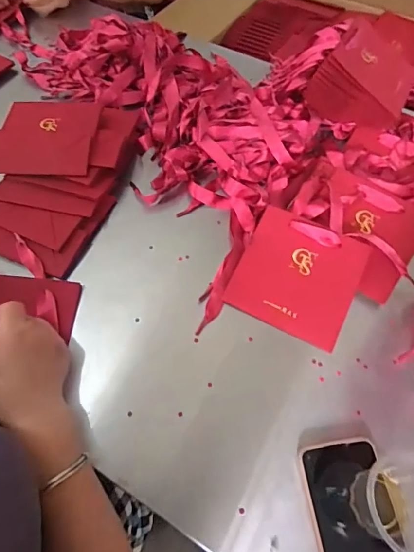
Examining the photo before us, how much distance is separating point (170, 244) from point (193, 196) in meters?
0.08

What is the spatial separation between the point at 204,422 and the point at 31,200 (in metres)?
0.38

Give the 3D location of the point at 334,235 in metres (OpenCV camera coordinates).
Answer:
(0.160, -0.053, 0.482)

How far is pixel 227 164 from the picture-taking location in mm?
535

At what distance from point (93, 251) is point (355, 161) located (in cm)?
39.9

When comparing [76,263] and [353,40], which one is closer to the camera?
[76,263]

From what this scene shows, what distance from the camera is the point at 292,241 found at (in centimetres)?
48.9

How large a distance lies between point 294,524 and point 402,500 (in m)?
0.17

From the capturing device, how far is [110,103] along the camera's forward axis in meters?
0.61

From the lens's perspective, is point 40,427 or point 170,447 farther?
point 170,447

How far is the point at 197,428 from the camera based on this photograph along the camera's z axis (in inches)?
21.30

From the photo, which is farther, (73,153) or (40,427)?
(73,153)

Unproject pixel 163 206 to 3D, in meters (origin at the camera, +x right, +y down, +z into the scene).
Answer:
(-0.063, -0.103, 0.554)

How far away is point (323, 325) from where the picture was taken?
464mm

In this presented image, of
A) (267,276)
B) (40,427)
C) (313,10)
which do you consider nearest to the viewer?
(40,427)

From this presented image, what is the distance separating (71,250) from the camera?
489 mm

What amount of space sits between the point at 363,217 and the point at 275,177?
0.443 feet

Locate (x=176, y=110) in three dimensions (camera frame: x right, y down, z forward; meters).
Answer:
(-0.049, -0.268, 0.598)

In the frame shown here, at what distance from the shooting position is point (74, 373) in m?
0.45

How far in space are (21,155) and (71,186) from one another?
9.0 cm

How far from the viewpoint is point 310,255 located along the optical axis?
0.48 meters

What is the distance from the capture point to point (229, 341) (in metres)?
0.52

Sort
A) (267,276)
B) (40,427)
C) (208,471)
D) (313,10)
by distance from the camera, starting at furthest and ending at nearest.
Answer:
(313,10) → (208,471) → (267,276) → (40,427)
